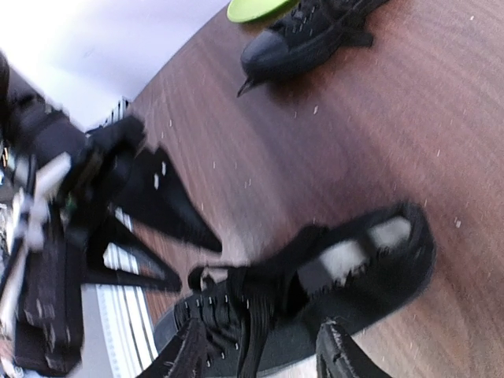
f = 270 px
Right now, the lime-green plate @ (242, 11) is 17.6 inches from the gripper tips.
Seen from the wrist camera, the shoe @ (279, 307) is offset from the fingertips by 0.4 inches to the right.
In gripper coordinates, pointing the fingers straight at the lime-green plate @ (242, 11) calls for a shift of 1.0 inches to the left and 8.0 inches up.
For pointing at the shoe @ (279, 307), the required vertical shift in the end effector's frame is down.
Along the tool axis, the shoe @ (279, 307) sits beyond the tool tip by 1.5 inches.
